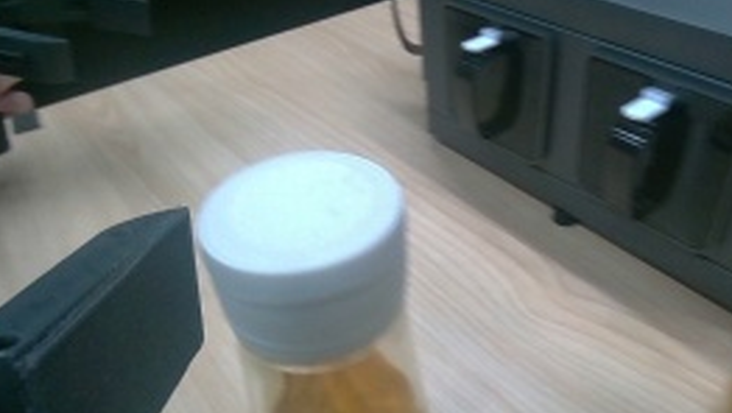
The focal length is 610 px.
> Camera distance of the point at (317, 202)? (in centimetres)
Relative to the camera, the point at (317, 202) sits at a depth of 18.4 centimetres.
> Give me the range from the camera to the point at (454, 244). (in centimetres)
From the viewpoint of this photo, the point at (454, 244) is 37.0 centimetres away.
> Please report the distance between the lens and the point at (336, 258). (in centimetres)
From the viewpoint of this photo, the point at (336, 258) is 16.8 centimetres away.
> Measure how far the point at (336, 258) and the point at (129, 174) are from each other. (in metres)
The real-world distance between the point at (336, 258) and the point at (129, 174) is approximately 0.361 metres.
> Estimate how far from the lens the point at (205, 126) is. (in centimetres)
The point at (205, 126) has a depth from the camera of 53.4 centimetres.
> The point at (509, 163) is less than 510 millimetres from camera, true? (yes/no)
Yes
